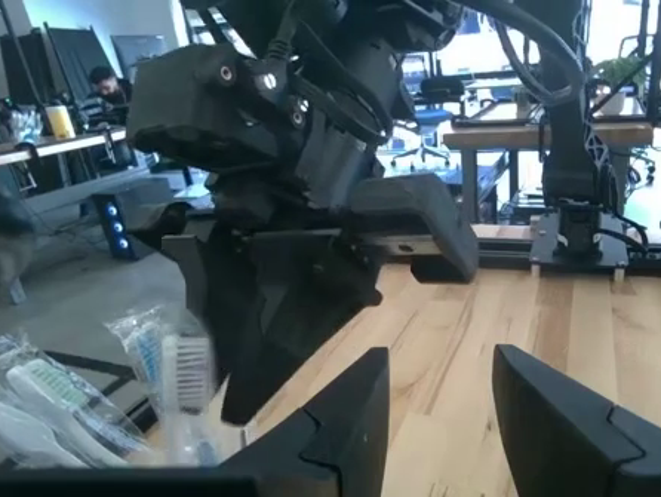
To center the gripper on the toothbrush at [48, 390], go left or right? Answer: left
Would the hand remain short of the toothbrush at [48, 390] following a 17 cm forward move along its axis? Yes or no? Answer: no
